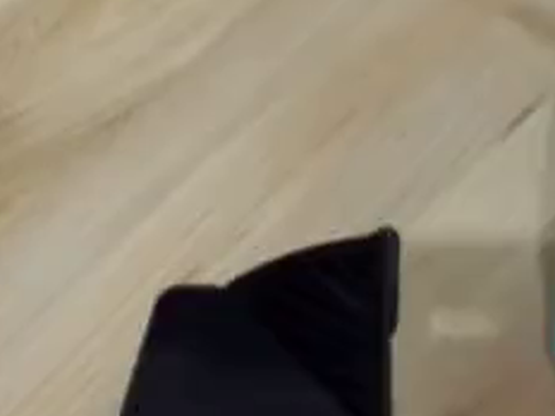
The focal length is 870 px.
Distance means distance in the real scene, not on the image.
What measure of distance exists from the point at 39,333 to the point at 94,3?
0.547 ft

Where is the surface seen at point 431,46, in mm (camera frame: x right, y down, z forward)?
(76, -79, 421)

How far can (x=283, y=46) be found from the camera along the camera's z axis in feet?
1.430

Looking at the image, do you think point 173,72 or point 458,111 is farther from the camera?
point 173,72

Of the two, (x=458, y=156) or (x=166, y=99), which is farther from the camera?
(x=166, y=99)

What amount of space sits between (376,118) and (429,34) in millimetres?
50

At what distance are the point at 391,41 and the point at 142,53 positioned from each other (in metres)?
0.125

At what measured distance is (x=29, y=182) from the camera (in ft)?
1.473

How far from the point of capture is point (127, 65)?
45.0cm

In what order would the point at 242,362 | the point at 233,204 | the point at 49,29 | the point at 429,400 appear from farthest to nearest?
the point at 49,29 → the point at 233,204 → the point at 429,400 → the point at 242,362

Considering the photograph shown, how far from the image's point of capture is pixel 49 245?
44.1 centimetres

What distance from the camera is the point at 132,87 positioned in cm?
44.8

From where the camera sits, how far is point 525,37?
16.24 inches

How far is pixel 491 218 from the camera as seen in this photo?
0.400 metres

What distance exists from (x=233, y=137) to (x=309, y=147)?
38 millimetres

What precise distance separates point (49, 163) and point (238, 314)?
0.330m

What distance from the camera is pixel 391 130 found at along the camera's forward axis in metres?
0.418

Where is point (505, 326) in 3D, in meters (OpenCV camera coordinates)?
(0.105, 0.054, 0.390)

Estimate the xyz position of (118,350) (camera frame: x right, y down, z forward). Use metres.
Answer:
(-0.073, 0.067, 0.425)

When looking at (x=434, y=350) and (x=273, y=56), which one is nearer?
(x=434, y=350)

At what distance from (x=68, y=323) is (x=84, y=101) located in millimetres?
110

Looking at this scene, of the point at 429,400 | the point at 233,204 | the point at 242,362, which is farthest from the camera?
the point at 233,204

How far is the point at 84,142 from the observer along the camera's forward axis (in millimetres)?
447
